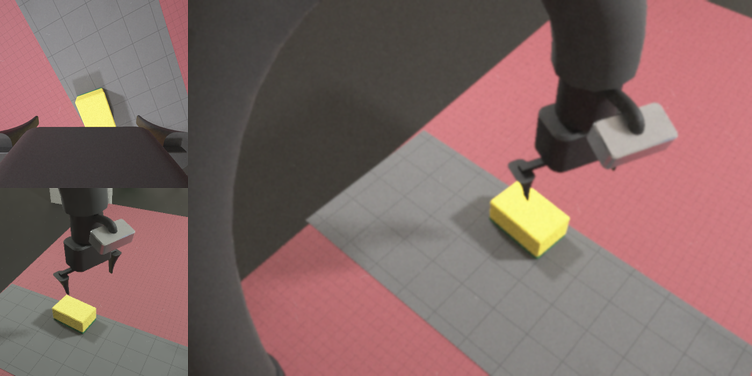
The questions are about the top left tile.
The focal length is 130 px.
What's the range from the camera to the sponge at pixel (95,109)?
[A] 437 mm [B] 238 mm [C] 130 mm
B
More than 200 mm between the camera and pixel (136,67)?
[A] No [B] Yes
B
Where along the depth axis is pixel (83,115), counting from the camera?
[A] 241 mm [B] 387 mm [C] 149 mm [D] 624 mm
A
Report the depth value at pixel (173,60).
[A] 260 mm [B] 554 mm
A
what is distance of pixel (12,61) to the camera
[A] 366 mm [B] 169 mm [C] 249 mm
C
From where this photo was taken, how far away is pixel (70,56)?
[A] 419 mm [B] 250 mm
B
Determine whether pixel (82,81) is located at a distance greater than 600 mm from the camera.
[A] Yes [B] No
B
